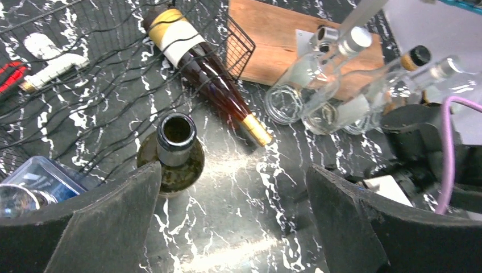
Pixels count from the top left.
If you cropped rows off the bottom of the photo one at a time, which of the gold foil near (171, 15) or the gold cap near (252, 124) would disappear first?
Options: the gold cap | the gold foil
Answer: the gold cap
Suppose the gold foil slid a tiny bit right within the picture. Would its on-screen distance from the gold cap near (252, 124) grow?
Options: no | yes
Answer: no
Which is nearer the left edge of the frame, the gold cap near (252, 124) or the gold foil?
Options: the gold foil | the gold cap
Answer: the gold foil
